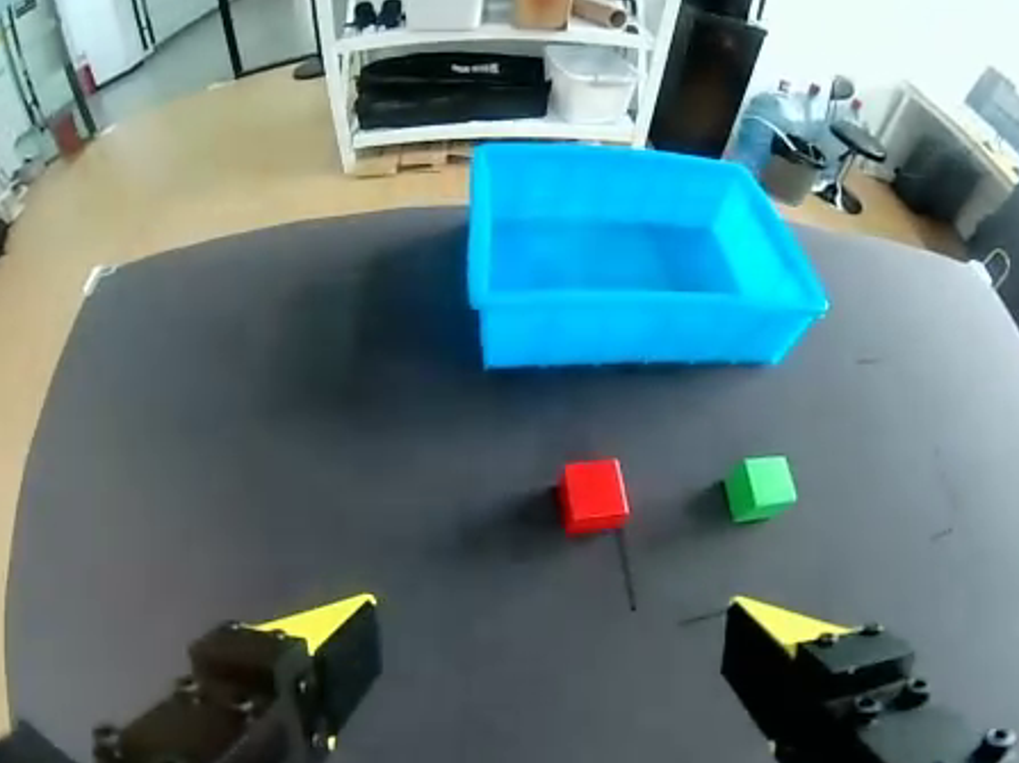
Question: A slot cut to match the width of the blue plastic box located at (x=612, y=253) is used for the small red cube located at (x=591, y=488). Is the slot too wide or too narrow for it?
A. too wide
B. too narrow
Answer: A

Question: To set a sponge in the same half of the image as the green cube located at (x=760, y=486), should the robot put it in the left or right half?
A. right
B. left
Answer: A

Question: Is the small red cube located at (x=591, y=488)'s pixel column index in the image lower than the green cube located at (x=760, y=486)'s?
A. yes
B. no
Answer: A

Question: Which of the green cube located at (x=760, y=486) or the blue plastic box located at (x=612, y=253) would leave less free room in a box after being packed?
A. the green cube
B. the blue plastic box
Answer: B

